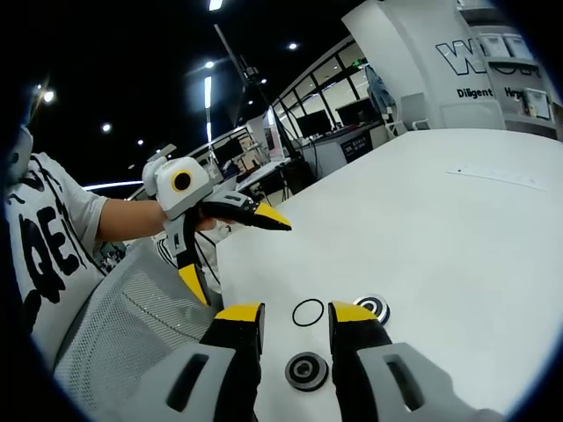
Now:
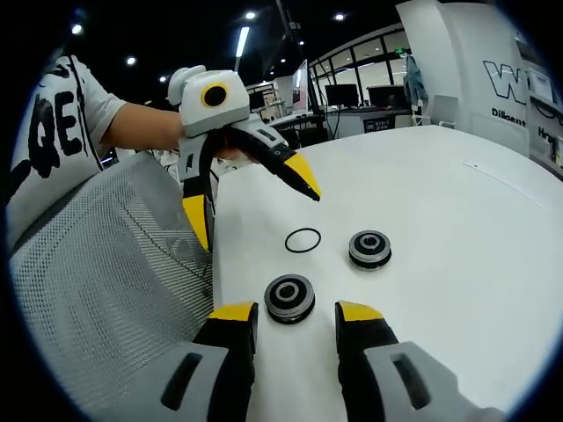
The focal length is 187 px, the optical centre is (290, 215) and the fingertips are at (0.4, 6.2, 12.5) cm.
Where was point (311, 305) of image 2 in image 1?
[325, 375]
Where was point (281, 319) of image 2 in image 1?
[301, 388]
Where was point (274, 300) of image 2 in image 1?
[293, 376]
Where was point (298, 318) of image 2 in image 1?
[315, 387]
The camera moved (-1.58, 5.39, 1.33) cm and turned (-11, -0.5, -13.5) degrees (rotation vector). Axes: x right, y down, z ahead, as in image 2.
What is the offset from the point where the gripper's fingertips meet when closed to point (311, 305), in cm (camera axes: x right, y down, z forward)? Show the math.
Same point in image 1: (325, 375)
Lens distortion: too large to triangulate
Depth ≈ 14.0 cm
Right of the camera ≈ 1.7 cm
Down from the camera ≈ 7.4 cm
From the fingertips = (right, down, depth) - fingertips = (1.7, 7.4, 14.0) - (0.4, 6.2, 12.5) = (1.3, 1.2, 1.5) cm
Would the fingertips close on that exact spot? maybe
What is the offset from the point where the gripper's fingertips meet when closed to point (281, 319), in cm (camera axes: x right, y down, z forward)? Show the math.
Same point in image 1: (301, 388)
Lens distortion: too large to triangulate
Depth ≈ 13.3 cm
Right of the camera ≈ -0.7 cm
Down from the camera ≈ 8.3 cm
From the fingertips = (right, down, depth) - fingertips = (-0.7, 8.3, 13.3) - (0.4, 6.2, 12.5) = (-1.1, 2.1, 0.8) cm
Would the fingertips close on that exact spot? no
